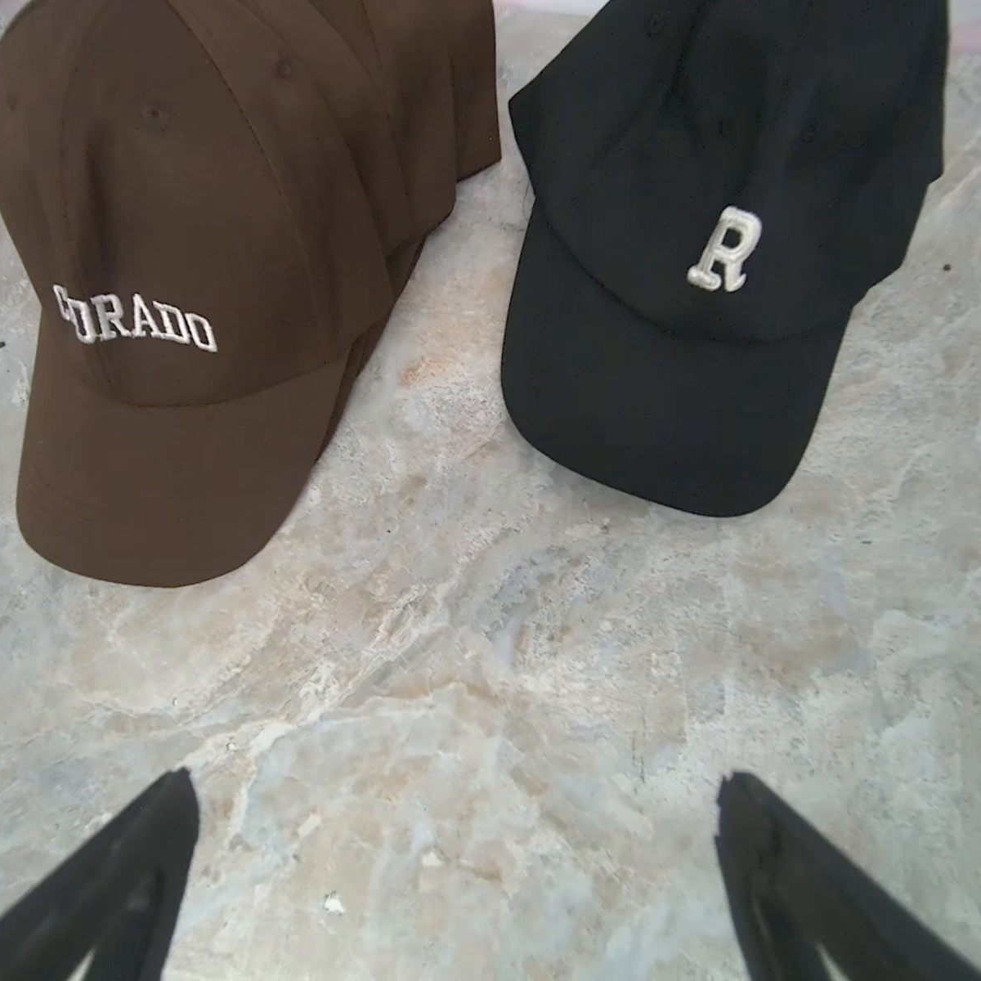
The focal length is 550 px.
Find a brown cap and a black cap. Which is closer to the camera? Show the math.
Brown cap: at (198, 151), depth ~ 19.7 cm
Black cap: at (732, 131), depth ~ 23.8 cm
Comparison: 19.7 < 23.8
Closer to the camera: brown cap
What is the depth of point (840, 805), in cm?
24.2
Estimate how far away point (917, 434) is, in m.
0.30
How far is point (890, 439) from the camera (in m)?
0.30
